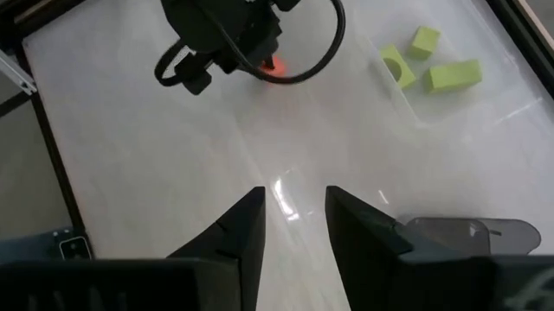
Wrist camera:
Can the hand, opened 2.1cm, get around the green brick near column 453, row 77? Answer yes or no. No
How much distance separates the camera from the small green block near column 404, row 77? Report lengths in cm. ~38.0cm
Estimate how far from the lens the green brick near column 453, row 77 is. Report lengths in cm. ~36.6cm
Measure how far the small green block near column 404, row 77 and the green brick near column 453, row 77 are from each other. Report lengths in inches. ~2.3in
